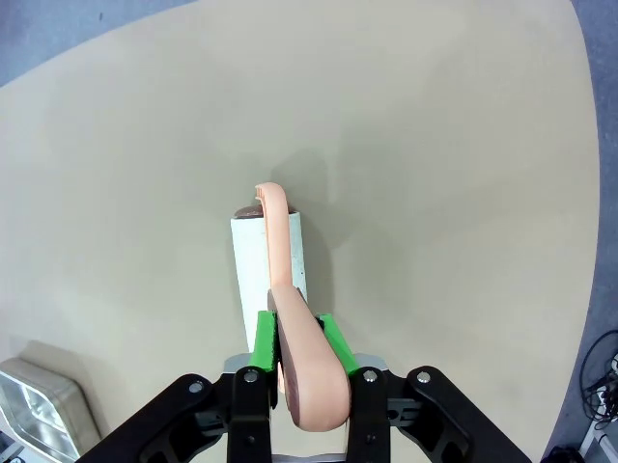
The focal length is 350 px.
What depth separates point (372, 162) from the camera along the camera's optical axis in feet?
0.741

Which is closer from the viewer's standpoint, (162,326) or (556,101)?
(556,101)

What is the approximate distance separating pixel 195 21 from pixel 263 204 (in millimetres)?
171

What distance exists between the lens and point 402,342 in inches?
9.72

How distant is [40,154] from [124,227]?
14.2cm

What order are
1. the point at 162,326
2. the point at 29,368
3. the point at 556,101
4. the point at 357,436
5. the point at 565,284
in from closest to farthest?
the point at 357,436 → the point at 556,101 → the point at 565,284 → the point at 162,326 → the point at 29,368

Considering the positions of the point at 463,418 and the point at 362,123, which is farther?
the point at 362,123

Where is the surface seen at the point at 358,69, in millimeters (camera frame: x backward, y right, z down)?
(-214, 33, -114)

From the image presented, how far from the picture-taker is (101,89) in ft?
0.820

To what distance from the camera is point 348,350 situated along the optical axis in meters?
0.122

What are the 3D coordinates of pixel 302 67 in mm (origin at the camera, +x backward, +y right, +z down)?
(-220, -5, -118)

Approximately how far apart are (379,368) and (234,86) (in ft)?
0.690

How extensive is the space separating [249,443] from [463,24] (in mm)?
262

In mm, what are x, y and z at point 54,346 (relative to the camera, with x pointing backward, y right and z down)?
(-327, -308, 130)

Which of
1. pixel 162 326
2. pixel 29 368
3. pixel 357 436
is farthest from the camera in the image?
pixel 29 368

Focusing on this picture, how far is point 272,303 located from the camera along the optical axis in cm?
16.4

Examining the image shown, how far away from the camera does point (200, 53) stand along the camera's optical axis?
23.0cm

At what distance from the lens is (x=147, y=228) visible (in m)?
0.267

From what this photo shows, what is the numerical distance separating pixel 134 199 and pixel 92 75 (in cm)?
12.8

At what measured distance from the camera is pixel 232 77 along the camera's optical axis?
230 millimetres

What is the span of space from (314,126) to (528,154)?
151mm

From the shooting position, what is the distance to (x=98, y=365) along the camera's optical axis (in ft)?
1.030

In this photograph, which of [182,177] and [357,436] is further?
[182,177]
